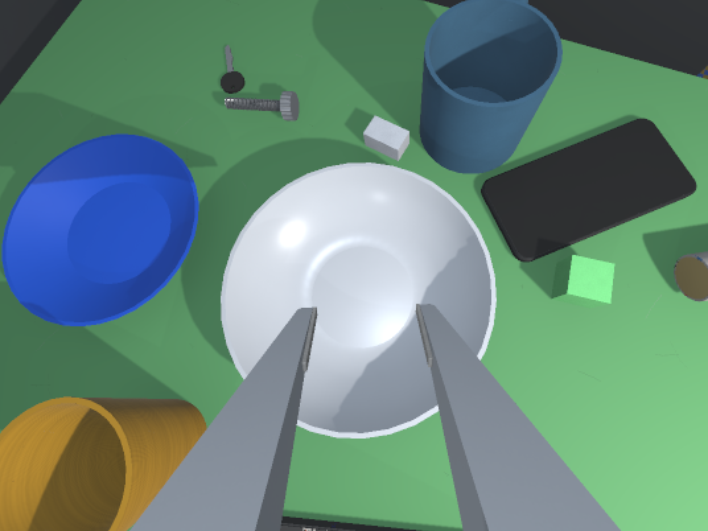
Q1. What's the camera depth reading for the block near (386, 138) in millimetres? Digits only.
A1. 289

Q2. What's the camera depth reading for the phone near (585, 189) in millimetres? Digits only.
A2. 266

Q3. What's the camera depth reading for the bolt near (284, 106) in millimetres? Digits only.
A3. 305

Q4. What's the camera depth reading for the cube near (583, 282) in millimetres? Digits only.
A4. 233

